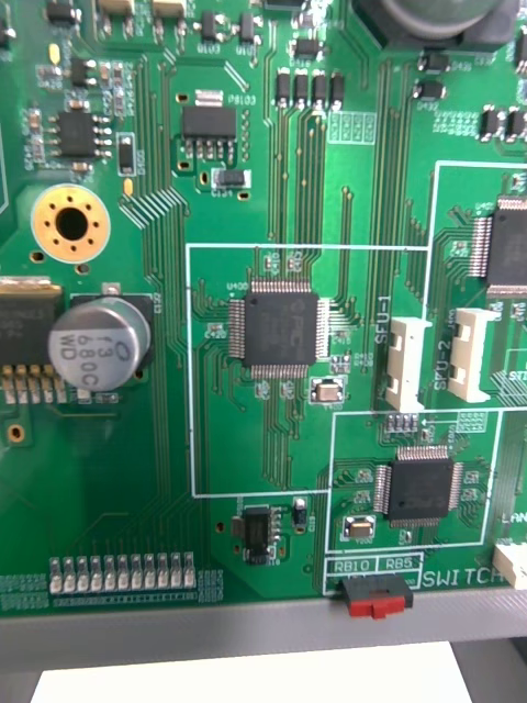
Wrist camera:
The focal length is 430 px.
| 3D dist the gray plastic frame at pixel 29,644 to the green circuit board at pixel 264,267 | 6.9 centimeters |
